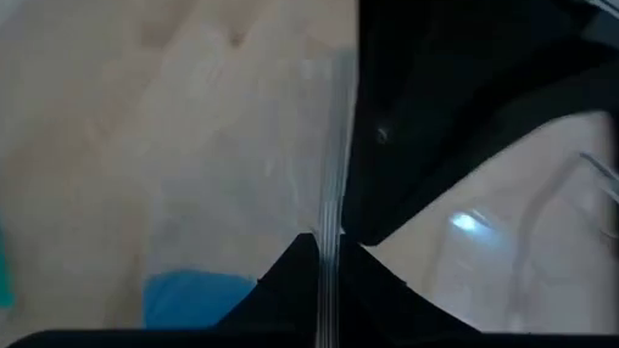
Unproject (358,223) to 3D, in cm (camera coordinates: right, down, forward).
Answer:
(1.5, 1.5, 12.0)

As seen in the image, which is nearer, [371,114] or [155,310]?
[371,114]

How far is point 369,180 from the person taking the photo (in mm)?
114

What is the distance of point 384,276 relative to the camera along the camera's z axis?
0.261ft

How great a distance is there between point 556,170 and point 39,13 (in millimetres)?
510

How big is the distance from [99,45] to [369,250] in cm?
23.5

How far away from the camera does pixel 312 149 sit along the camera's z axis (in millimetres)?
305

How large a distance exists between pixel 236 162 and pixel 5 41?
153mm

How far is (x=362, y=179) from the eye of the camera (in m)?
0.12

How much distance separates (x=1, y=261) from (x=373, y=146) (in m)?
0.18

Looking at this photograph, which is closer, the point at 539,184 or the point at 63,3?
the point at 63,3

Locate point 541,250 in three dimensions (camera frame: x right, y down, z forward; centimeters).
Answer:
(23.1, 7.7, 40.9)

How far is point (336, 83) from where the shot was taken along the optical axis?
0.34 metres

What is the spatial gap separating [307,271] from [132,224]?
0.18 metres

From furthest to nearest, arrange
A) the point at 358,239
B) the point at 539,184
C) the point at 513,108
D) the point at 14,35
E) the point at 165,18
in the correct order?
the point at 539,184 → the point at 165,18 → the point at 14,35 → the point at 358,239 → the point at 513,108

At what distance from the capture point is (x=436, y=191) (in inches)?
4.38

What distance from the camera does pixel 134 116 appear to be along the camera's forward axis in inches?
9.58

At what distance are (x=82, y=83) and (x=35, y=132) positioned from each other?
0.134 feet

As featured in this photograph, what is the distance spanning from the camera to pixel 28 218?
0.652 feet

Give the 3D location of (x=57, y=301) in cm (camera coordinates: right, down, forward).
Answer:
(-13.1, 6.6, 19.5)

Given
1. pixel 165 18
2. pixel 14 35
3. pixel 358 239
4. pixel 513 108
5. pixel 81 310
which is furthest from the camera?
pixel 165 18

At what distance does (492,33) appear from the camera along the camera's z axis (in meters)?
0.09

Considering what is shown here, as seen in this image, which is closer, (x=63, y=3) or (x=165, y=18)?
(x=63, y=3)
